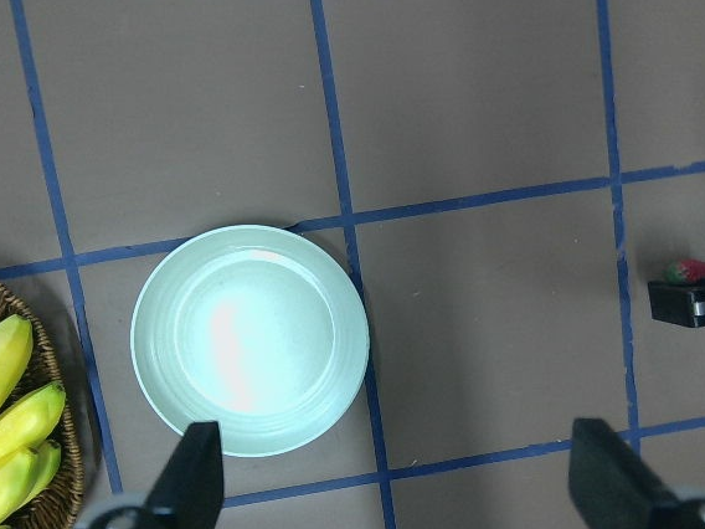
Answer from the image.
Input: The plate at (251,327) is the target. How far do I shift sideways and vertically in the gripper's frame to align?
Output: left 107mm; down 63mm
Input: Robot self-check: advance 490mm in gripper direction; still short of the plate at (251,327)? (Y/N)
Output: N
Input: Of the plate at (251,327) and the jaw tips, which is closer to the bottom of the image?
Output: the jaw tips
